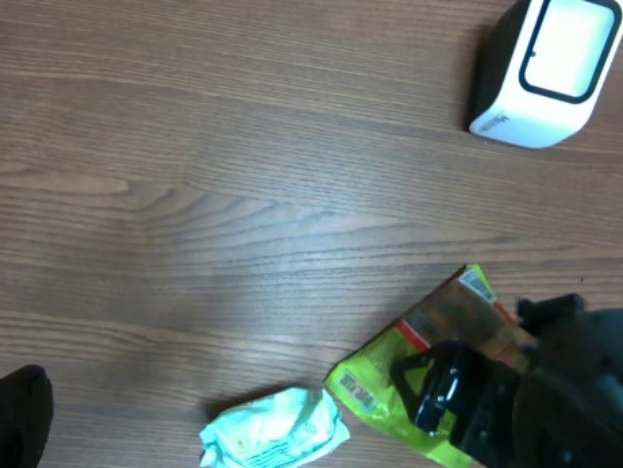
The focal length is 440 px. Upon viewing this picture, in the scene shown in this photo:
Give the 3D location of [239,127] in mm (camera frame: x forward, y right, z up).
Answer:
(400, -66, 97)

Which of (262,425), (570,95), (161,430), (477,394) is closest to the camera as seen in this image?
(477,394)

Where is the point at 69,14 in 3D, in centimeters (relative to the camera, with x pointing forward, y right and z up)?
(37.4, -21.6, 19.6)

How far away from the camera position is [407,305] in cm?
42.3

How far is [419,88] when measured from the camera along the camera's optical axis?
1.445ft

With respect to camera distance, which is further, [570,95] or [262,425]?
[570,95]

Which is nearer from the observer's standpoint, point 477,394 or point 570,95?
point 477,394

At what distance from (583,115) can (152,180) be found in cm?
38.4

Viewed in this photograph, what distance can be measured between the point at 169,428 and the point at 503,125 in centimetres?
40.7

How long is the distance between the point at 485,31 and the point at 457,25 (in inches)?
1.23

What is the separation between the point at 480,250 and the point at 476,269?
0.072 feet

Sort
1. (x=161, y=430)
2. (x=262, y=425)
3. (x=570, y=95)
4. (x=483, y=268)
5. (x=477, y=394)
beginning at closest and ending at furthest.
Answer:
(x=477, y=394) → (x=262, y=425) → (x=161, y=430) → (x=570, y=95) → (x=483, y=268)

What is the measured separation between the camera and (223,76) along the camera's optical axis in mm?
400

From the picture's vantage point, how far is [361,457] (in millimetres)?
403

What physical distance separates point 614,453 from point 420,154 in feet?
1.273

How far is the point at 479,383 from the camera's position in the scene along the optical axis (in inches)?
12.19

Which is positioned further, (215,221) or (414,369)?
(215,221)

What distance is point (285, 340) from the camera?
0.396m

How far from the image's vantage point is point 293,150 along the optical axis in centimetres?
40.9

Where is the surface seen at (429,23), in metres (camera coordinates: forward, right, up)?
(0.448, 0.116, 0.210)

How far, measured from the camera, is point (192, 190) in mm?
387

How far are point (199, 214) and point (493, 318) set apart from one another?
0.281 metres

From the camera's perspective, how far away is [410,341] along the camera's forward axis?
40.5 cm
